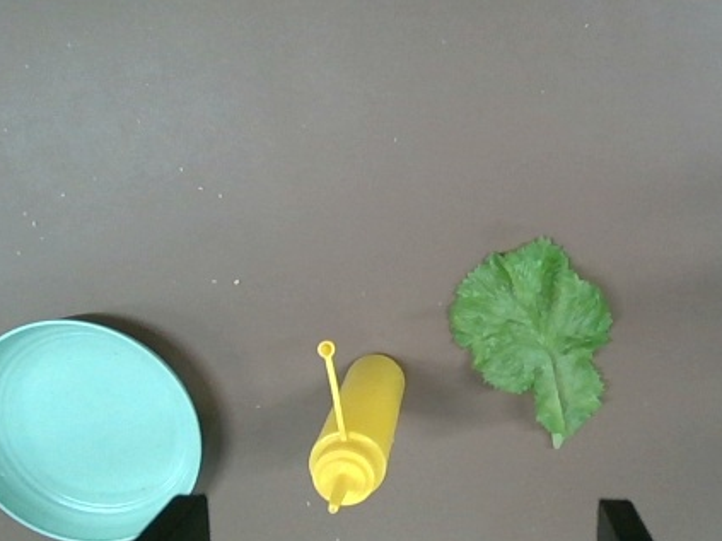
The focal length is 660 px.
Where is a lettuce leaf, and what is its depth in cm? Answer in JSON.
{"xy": [529, 321], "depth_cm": 51.3}
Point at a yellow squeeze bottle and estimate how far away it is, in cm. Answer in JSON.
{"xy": [349, 459], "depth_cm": 39.1}
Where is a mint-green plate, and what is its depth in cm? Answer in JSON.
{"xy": [79, 432], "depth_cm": 55.0}
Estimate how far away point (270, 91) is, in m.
0.489
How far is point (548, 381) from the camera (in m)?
0.521
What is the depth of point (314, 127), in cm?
49.5
